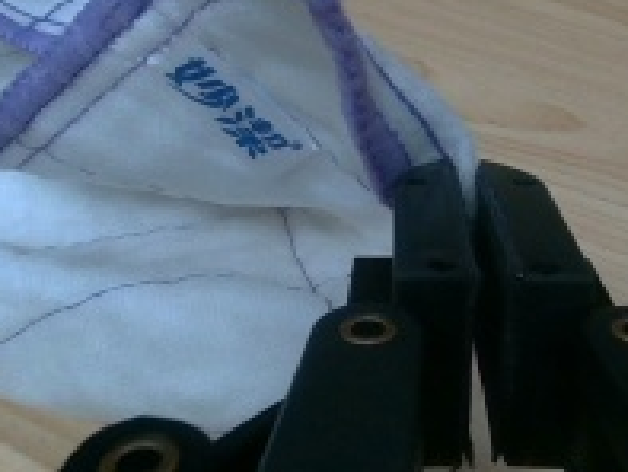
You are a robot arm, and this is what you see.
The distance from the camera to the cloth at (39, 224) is 193 millimetres.
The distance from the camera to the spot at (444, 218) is 90 millimetres.
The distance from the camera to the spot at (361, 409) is 62 millimetres.
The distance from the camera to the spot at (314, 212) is 181 millimetres.
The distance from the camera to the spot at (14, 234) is 193 millimetres.
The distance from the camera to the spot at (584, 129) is 203 millimetres.
